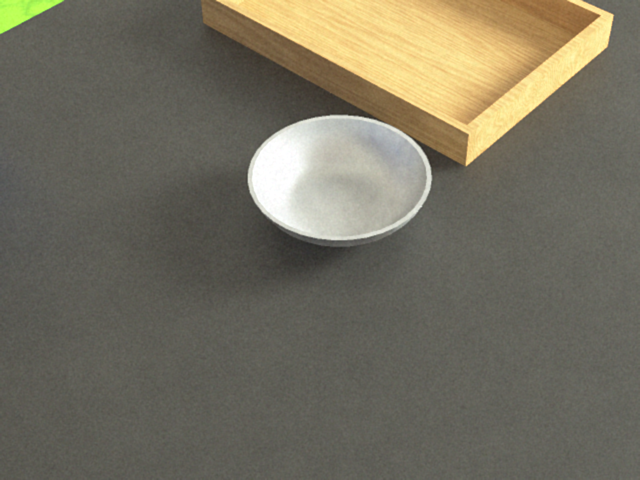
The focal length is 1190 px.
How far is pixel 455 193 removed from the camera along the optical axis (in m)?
0.799

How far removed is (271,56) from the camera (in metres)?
0.901

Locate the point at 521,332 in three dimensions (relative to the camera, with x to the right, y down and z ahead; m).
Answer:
(0.121, 0.055, 0.714)

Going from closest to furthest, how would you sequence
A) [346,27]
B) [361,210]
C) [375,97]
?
[361,210], [375,97], [346,27]

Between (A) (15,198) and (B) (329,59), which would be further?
(B) (329,59)

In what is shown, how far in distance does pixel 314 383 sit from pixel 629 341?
189mm

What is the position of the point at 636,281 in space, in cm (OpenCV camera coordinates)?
(19.7, 2.6, 74.2)

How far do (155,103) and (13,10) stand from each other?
1.256 m

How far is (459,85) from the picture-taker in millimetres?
875

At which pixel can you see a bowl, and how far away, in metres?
[339, 180], 0.804 metres

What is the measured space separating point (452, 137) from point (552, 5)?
17.7cm

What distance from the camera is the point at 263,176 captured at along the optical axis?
0.785m

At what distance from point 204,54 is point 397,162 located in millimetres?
200

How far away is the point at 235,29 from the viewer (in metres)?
0.914

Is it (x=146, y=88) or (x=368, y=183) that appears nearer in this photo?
(x=368, y=183)

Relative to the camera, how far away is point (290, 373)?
2.280 feet

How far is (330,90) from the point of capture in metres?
0.875

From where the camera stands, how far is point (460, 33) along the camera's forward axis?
36.20 inches
